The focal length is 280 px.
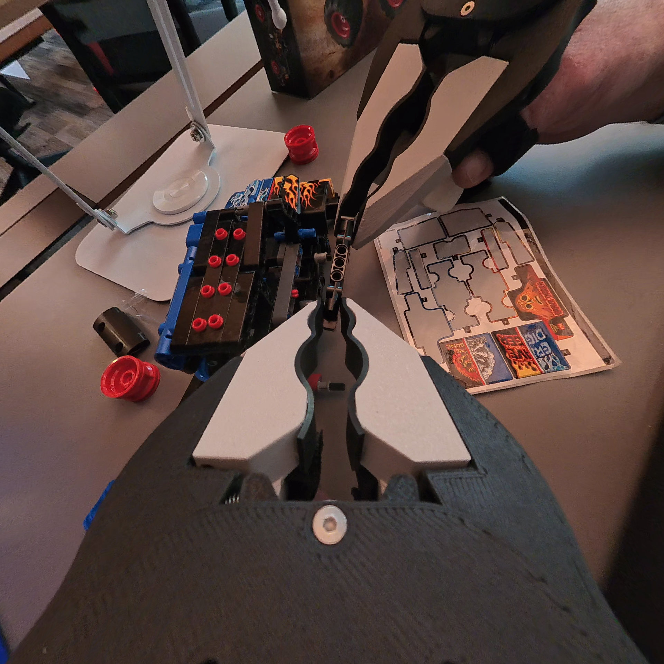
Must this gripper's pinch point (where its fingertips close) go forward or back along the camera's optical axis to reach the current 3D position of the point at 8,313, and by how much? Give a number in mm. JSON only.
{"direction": "forward", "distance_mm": 128}

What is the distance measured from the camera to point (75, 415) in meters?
0.21

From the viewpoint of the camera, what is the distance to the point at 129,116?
410 mm

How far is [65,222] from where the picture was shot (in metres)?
0.33

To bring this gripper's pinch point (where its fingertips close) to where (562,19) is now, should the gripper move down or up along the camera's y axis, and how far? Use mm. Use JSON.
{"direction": "up", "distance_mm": 107}

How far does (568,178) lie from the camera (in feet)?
0.70

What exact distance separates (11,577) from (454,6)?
40.1cm

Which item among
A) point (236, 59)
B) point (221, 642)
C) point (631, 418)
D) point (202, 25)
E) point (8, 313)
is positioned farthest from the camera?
point (202, 25)

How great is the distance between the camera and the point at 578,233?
0.19m

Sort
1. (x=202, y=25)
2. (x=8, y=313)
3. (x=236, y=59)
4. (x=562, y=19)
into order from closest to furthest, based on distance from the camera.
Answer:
(x=562, y=19), (x=8, y=313), (x=236, y=59), (x=202, y=25)

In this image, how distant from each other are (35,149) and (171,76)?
2876mm

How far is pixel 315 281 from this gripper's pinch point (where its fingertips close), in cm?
2.9

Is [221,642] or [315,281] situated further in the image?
[315,281]

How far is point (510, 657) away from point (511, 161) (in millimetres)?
191

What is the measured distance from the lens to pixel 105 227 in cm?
30.0

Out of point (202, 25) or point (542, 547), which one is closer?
point (542, 547)

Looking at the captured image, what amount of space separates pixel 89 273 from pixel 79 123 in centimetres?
306.6

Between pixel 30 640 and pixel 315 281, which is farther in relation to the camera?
pixel 315 281

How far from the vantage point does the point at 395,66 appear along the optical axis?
0.15 meters

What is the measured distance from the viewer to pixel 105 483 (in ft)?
0.61

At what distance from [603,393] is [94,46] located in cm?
144.9

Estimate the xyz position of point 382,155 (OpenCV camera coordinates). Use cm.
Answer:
(2.9, -10.0, 15.8)

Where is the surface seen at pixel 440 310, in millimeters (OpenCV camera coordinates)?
(74, -15, 190)

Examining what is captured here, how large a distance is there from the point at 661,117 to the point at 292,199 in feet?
0.78

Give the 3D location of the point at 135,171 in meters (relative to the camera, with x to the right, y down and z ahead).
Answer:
(-0.243, -0.198, 0.344)

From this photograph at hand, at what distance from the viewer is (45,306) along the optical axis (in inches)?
10.75

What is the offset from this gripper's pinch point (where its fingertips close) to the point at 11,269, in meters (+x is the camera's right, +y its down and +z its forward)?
(-0.357, -0.054, 0.159)
